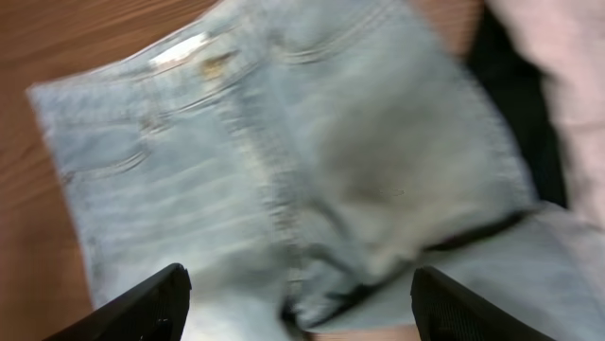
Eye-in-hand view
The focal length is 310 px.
- What's the z-distance of pixel 86,320 from the camera? A rough figure will do. Say it as you would aloud.
- six centimetres
- Taking depth into account, what's the distance between pixel 475,25 and pixel 187,245? A rough figure will do. Say it as you would aloud.
- thirty-three centimetres
- Is pixel 423,37 more distant from the camera than 10 centimetres?
- yes
- Give the depth of pixel 187,245 relative to the camera. A rough figure will do. Say it as you would aloud.
- thirty-three centimetres
- Say which is more distant from the camera: pixel 46,196 or pixel 427,30.
- pixel 46,196
- what is distance between pixel 139,232 and pixel 423,37
A rough figure will do. Say it as you would aloud.
- thirty-four centimetres
- Pixel 139,232 and pixel 475,25: which is further from the camera?
- pixel 139,232
- So how far is pixel 427,30 from pixel 46,196? A rough figure will do. Say it as you would aloud.
- forty-three centimetres
